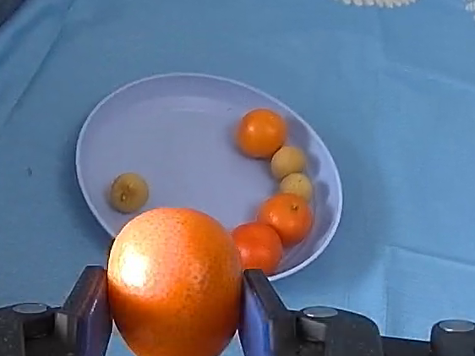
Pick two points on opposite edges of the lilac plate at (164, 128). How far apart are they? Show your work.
Actual size ≈ 19.9 cm
Opposite edges: (80, 133), (340, 202)
Apparent size = √((340 − 80)² + (202 − 133)²) = 269 px
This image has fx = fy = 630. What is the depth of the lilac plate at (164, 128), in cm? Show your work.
Distance from the camera = focal length × actual size / apparent size = 630 × 19.9 / 269 = 46.6 cm
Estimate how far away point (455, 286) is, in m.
0.439
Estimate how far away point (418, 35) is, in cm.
65.6
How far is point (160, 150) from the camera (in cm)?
47.5
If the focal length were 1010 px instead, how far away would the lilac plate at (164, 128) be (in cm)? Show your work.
Distance from the camera = focal length × actual size / apparent size = 1010 × 19.9 / 269 = 74.7 cm
